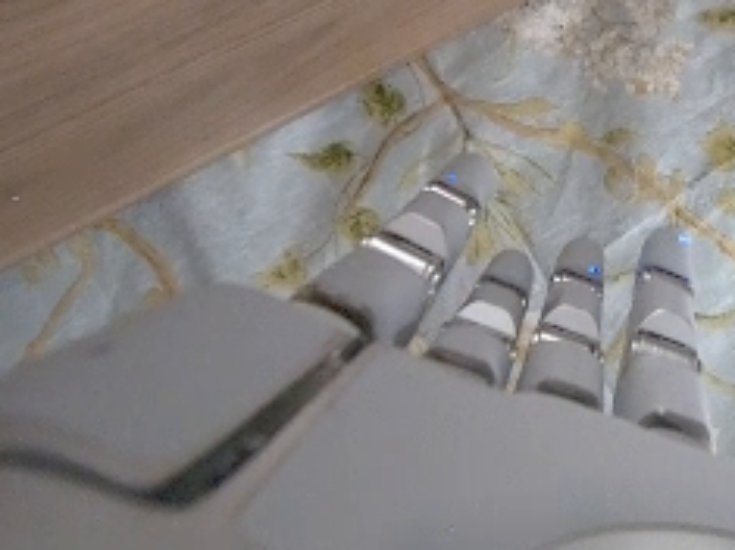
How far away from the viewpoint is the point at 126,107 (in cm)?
39.8

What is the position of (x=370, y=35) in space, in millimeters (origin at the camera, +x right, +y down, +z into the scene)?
(4, -133, 437)

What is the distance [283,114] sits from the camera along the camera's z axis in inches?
18.83

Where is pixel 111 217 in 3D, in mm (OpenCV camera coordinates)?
(-142, -34, 499)

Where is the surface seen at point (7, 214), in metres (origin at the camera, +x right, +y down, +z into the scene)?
(-0.169, -0.031, 0.440)

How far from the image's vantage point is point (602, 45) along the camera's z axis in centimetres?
46.6

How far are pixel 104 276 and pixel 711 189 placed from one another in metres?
0.385

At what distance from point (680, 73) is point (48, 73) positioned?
353mm

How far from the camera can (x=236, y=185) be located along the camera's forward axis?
50.0 centimetres

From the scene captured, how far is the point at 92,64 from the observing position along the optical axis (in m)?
0.354

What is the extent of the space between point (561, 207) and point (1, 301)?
1.096 feet

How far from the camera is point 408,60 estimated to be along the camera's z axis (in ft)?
1.594

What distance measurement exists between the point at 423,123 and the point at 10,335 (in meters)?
0.265

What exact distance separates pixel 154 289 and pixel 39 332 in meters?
0.064

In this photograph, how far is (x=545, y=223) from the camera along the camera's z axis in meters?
0.452

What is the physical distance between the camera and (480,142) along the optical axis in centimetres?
47.2

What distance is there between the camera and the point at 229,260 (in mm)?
495

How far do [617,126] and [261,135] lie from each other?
0.232 meters
